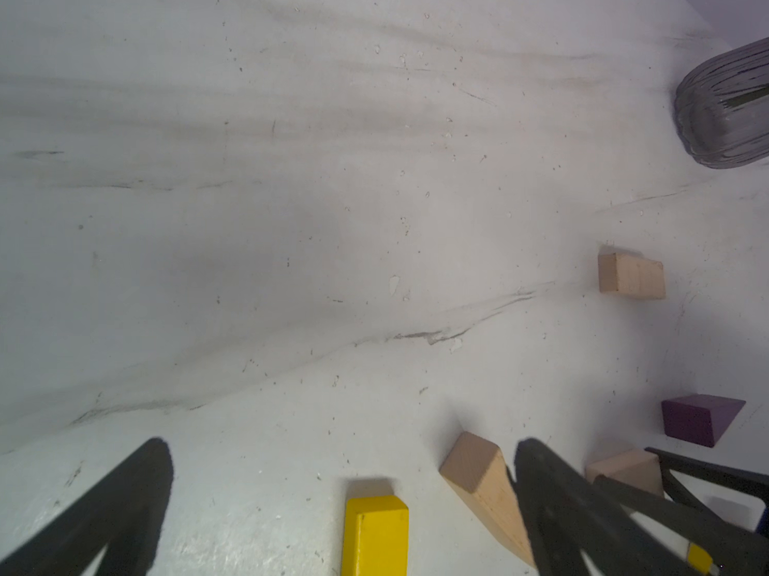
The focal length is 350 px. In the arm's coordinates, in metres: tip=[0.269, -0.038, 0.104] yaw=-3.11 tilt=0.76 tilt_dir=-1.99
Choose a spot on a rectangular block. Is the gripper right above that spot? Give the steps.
Rectangular block: pixel (632, 275)
Where the gripper would land: (283, 405)
Error right in the image ≈ 0.260 m
Error up in the image ≈ 0.073 m
Image right, in the arm's axes = (cos(yaw), sin(yaw)) = (cos(-3.11), sin(-3.11)) = (-1.000, -0.032)
Image up, in the arm's axes = (-sin(yaw), cos(yaw)) = (0.032, -1.000)
Move = error right * image right + error up * image up = 0.260 * (-1.000, -0.032) + 0.073 * (0.032, -1.000) = (-0.258, -0.081) m
Goal = tip + move = (0.269, -0.038) + (-0.258, -0.081) = (0.011, -0.119) m
Distance to move = sqrt((-0.258)^2 + (-0.081)^2) = 0.270 m
Lined up (within 0.02 m)? 0.270 >= 0.02, so no
